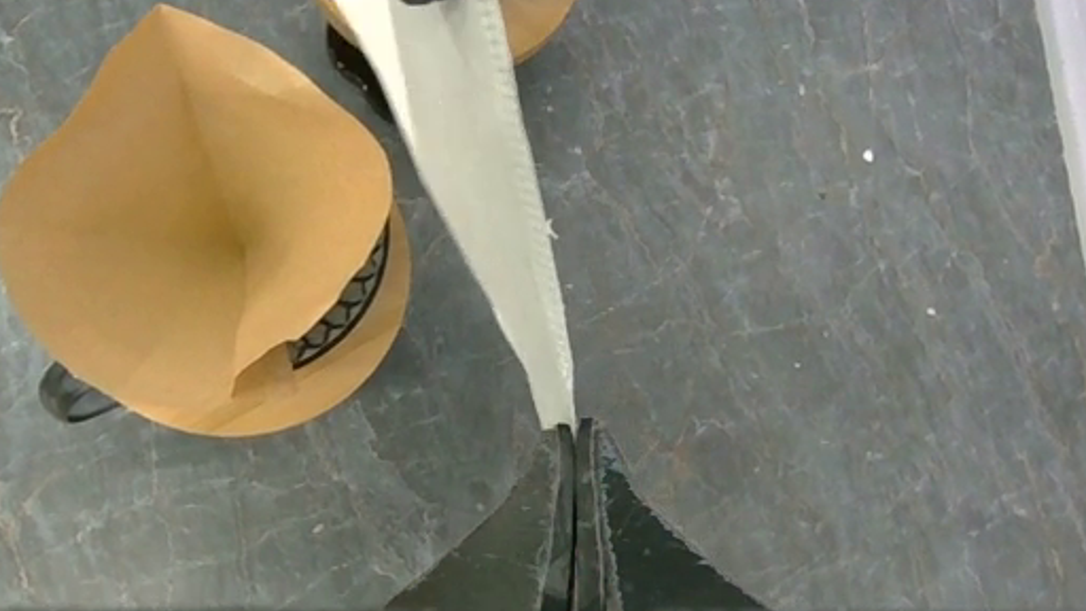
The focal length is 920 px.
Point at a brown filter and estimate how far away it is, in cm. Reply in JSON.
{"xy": [200, 251], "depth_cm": 30.4}
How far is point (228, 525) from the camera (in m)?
0.40
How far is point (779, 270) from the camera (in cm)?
50.8
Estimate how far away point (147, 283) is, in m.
0.27
